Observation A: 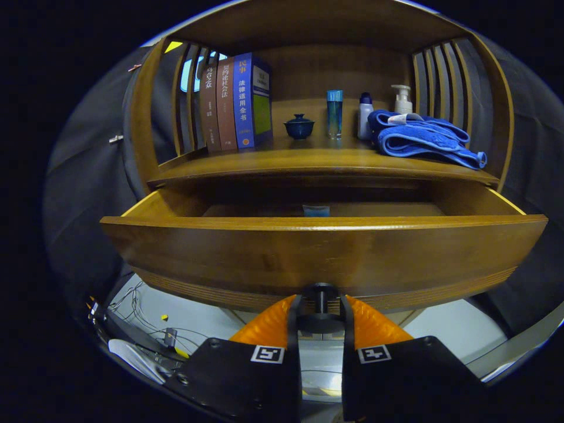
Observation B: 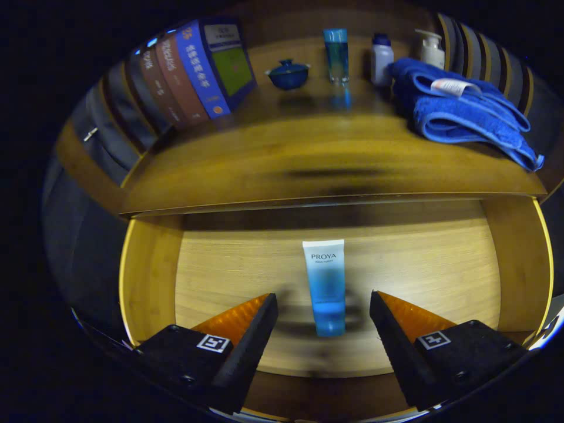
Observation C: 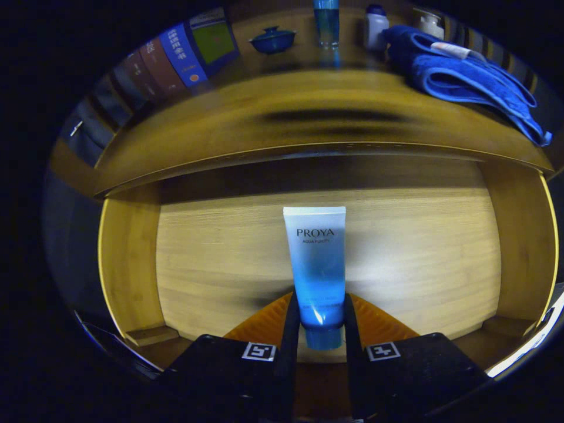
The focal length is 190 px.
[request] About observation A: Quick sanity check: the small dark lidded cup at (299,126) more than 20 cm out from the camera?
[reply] yes
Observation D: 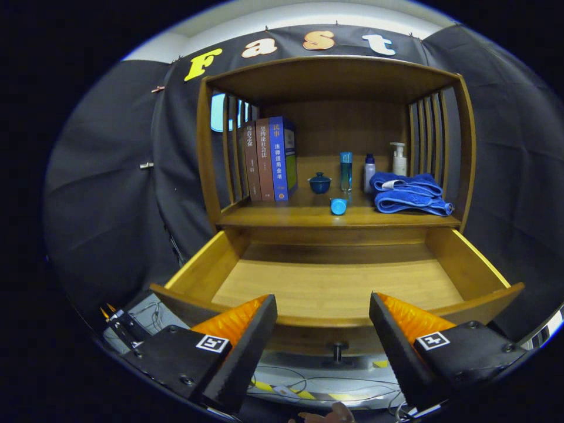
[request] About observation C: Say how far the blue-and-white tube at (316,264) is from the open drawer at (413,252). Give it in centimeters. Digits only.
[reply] 12.8
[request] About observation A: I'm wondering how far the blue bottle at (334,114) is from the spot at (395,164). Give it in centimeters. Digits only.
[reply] 26.3
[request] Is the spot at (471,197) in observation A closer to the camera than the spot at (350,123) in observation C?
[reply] no
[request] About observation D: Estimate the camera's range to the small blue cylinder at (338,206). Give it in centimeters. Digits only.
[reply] 36.9
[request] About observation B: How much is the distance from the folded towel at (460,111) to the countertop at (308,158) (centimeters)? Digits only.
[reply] 14.3
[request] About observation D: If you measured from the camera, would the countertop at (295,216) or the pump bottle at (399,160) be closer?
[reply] countertop
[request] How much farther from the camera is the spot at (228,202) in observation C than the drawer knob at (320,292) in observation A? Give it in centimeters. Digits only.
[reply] 11.5
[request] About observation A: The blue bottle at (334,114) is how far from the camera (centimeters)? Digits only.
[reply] 36.9
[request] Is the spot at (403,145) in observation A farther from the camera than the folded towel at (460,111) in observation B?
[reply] yes
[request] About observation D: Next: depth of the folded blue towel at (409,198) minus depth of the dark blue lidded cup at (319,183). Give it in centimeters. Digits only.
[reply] -22.1
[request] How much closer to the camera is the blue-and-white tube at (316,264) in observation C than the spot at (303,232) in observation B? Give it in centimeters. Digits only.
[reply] 13.5
